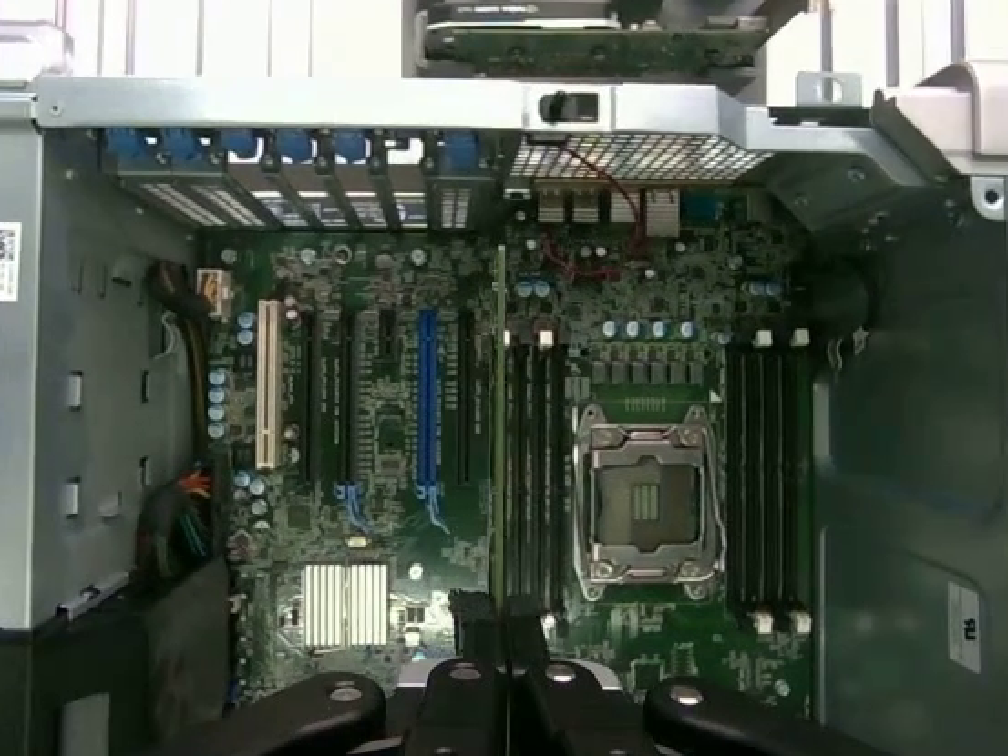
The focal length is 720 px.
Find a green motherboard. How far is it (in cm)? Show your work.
Location: (432, 401)
Endpoints: (235, 471), (803, 452)
Apparent size = sqrt((803 - 235)^2 + (471 - 452)^2) = 568 px
True size ≈ 30.2 cm
Depth = focal length * true size / apparent size = 720 * 30.2 / 568 = 38.3 cm
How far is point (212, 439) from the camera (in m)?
0.38
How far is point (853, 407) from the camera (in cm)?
35.4
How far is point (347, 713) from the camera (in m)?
0.09
